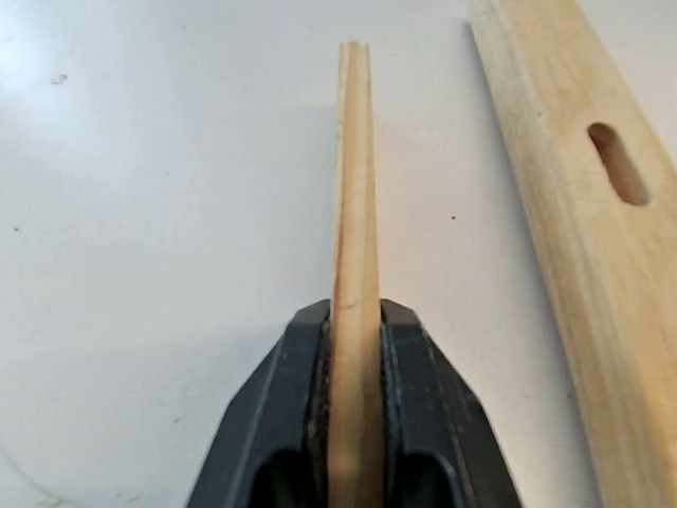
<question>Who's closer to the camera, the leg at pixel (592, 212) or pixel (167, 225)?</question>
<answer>I'd say the leg at pixel (592, 212).</answer>
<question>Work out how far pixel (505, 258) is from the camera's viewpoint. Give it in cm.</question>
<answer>Looks like 11.0 centimeters.</answer>
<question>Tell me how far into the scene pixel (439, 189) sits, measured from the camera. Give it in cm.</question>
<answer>Around 12.0 centimeters.</answer>
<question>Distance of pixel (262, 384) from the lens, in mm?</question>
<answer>Somewhere near 63 millimeters.</answer>
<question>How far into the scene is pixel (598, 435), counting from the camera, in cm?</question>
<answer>Pixel (598, 435) sits about 8.0 centimeters away.</answer>
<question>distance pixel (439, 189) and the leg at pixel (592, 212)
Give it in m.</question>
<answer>Straight line: 0.048 meters.</answer>
